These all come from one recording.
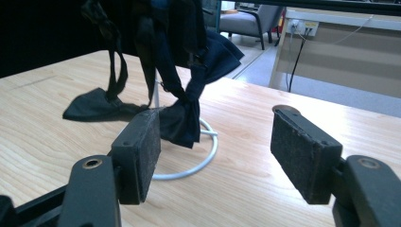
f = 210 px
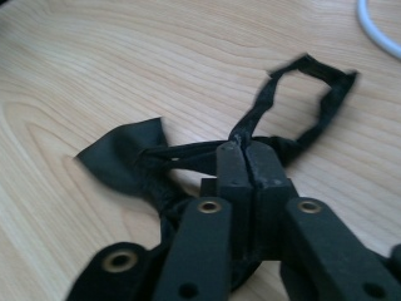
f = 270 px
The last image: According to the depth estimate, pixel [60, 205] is 0.149 m from the camera.
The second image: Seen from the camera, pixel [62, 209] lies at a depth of 0.146 m.
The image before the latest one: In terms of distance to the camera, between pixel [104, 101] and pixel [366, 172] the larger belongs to pixel [104, 101].
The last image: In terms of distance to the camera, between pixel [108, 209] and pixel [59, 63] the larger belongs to pixel [59, 63].
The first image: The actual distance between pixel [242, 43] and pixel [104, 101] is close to 3.505 m.
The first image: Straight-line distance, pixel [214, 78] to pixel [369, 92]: 1.503 m.
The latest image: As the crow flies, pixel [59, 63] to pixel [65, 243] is 0.155 m.
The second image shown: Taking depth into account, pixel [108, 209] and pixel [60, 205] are 0.030 m apart.
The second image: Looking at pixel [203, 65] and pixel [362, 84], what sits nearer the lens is pixel [362, 84].
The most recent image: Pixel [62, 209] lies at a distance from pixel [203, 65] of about 0.118 m.
